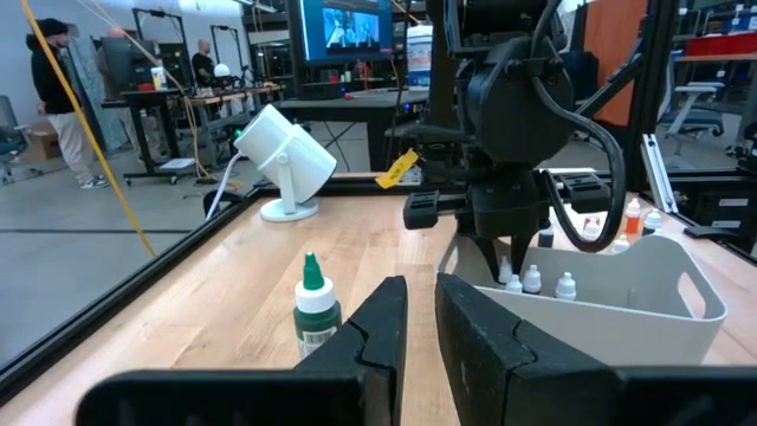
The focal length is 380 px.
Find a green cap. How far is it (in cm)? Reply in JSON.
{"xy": [311, 271], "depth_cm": 25.9}
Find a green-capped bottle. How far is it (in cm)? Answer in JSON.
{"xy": [319, 309], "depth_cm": 26.1}
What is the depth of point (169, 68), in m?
2.96
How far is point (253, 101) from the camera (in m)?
3.52
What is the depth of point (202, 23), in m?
3.21
